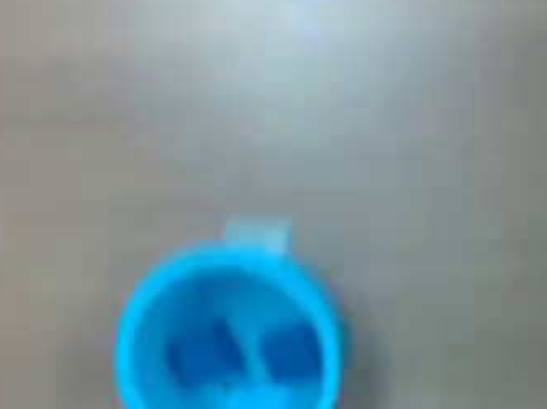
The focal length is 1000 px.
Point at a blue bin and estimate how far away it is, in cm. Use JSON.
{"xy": [230, 355], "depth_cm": 49.5}
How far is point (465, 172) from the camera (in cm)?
47.9
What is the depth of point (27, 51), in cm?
48.2
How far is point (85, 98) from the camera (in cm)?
48.5
